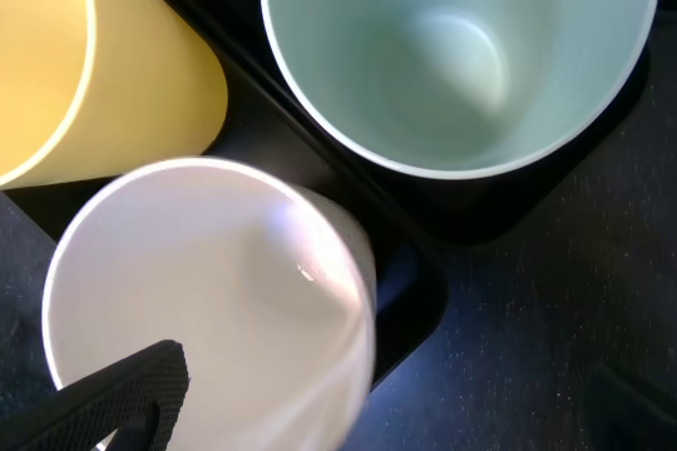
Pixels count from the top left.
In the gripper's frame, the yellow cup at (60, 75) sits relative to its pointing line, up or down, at fifty-seven millimetres up.
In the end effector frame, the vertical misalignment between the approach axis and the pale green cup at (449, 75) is fifty-five millimetres up.
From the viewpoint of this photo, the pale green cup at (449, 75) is one hundred fifty-one millimetres away.
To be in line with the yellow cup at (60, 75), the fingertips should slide one hundred ten millimetres to the left.
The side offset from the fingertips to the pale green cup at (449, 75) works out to twenty-two millimetres to the right.
